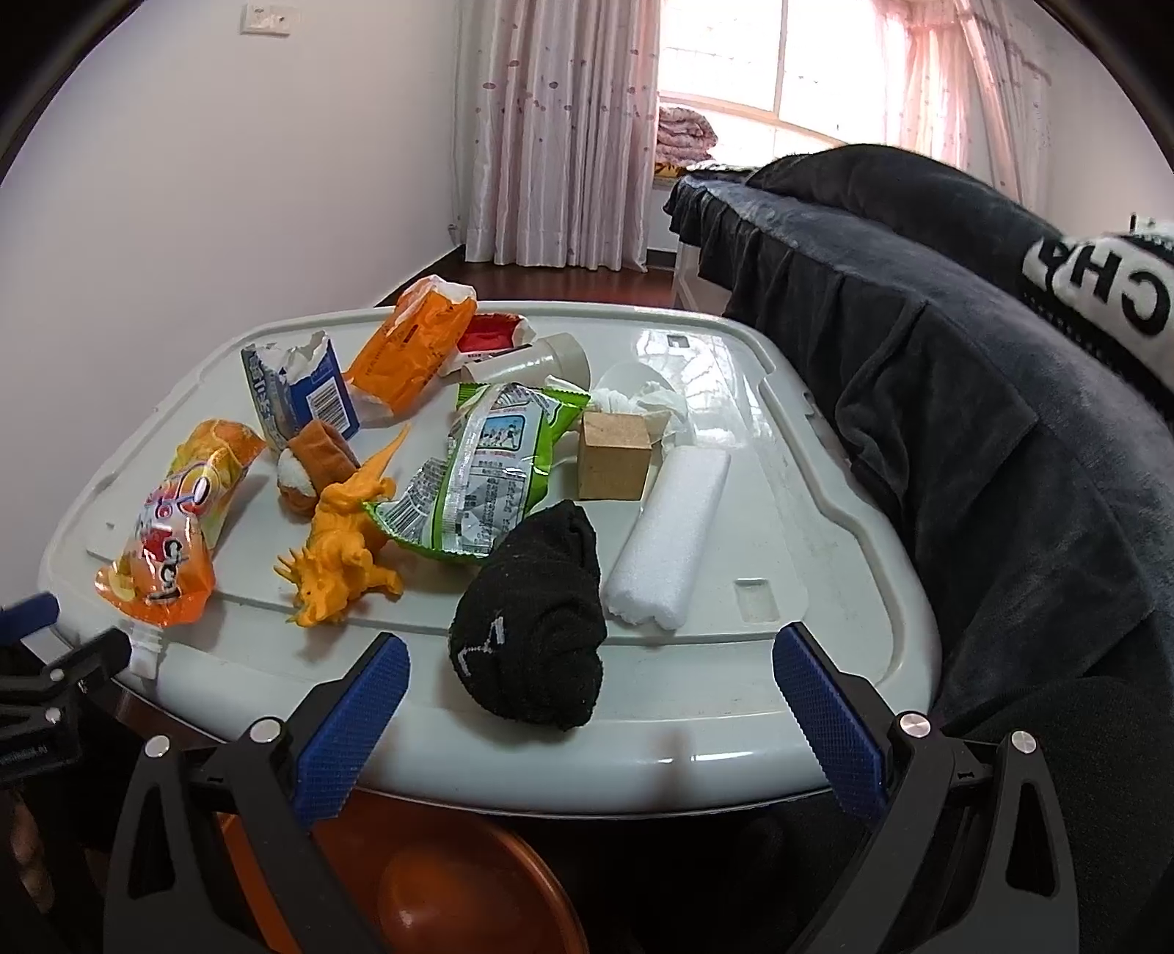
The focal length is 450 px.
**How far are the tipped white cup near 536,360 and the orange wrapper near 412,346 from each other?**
Just about 91 mm.

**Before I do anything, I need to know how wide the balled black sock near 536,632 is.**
Maybe 48 mm.

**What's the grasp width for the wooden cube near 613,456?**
Probably around 38 mm.

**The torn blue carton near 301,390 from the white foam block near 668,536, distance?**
I'd say 228 mm.

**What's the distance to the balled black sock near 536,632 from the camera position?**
Somewhere near 128 mm.

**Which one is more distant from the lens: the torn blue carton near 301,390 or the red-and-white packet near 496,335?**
Probably the red-and-white packet.

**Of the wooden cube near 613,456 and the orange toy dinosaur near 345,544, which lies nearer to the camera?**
Looks like the orange toy dinosaur.

